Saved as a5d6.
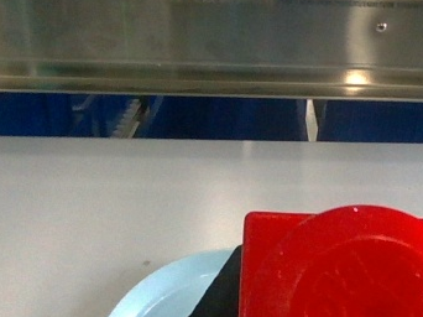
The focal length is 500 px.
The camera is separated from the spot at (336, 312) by 6.0 cm.
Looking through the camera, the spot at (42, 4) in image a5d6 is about 44.4 cm away.
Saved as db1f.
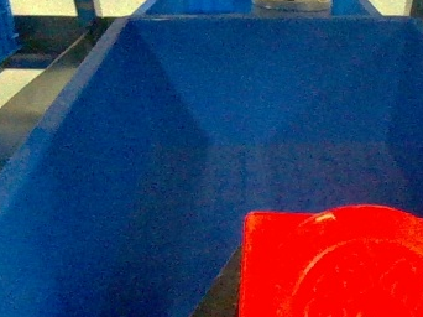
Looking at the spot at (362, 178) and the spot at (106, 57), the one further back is the spot at (362, 178).
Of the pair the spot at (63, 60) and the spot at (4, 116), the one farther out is the spot at (63, 60).
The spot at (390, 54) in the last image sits 57.9 cm from the camera.
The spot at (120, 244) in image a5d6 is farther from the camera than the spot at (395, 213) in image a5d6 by 37.9 cm.
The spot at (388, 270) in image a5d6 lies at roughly 6.2 cm from the camera.
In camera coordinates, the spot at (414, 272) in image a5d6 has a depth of 6.1 cm.
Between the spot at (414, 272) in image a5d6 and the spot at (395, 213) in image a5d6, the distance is 0.9 cm.
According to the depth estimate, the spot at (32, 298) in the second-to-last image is 40.8 cm from the camera.
